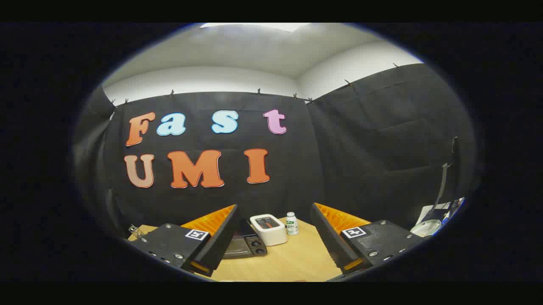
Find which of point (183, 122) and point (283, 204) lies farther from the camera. point (283, 204)
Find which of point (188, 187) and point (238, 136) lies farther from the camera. point (238, 136)
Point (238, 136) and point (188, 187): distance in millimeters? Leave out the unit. 518
